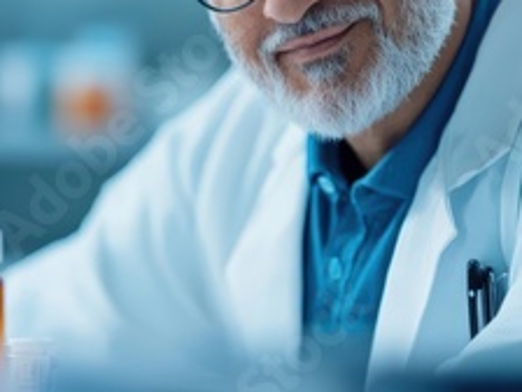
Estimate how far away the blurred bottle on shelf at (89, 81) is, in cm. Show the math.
Opposite edges: (92, 26), (92, 135)
True span ≈ 20.6 cm
Apparent span = 135 - 26 = 109 px
Focal length ≈ 1360 px
Distance from the camera = focal length · true span / apparent span = 1360 · 20.6 / 109 = 257.0 cm
